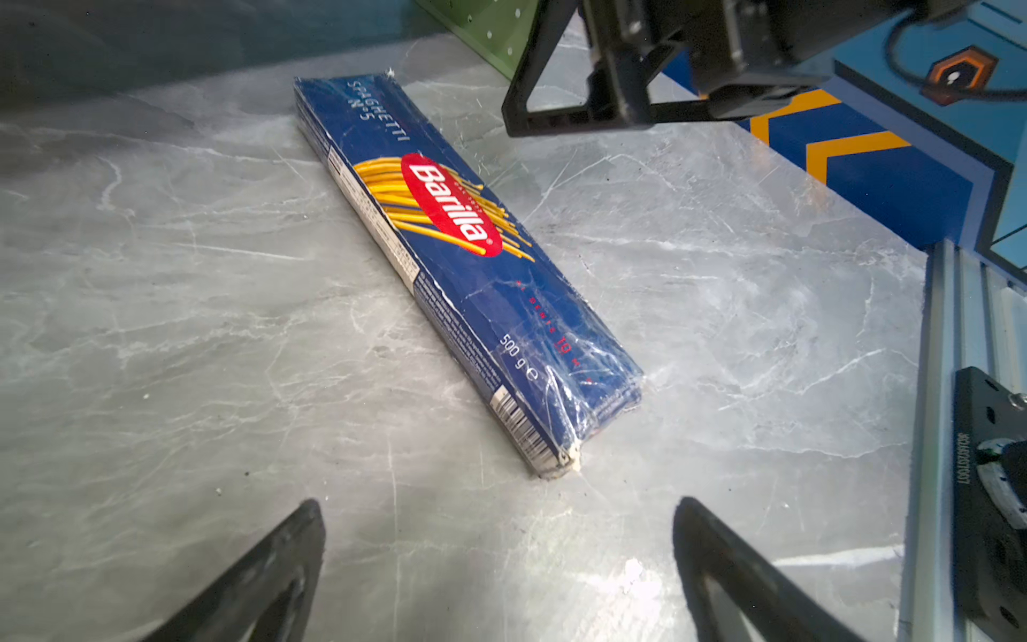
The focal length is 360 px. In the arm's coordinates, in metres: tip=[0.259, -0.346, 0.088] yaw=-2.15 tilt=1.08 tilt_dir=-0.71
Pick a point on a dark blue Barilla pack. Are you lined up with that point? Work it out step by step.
Dark blue Barilla pack: at (547, 364)
Going straight down, the gripper lands at: (455, 543)
Gap right in the image ≈ 0.033 m
Gap up in the image ≈ 0.065 m
Image right, in the arm's axes = (cos(yaw), sin(yaw)) = (cos(-2.15), sin(-2.15)) = (-0.547, -0.837)
Image up, in the arm's axes = (-sin(yaw), cos(yaw)) = (0.837, -0.547)
Move = gap right × image right + gap up × image up = 0.033 × (-0.547, -0.837) + 0.065 × (0.837, -0.547) = (0.036, -0.063) m
Goal = tip + move = (0.259, -0.346) + (0.036, -0.063) = (0.295, -0.409) m
Distance to move = √(0.036² + (-0.063)²) = 0.073 m
Lined up (within 0.02 m)? 0.073 ≥ 0.02, so no
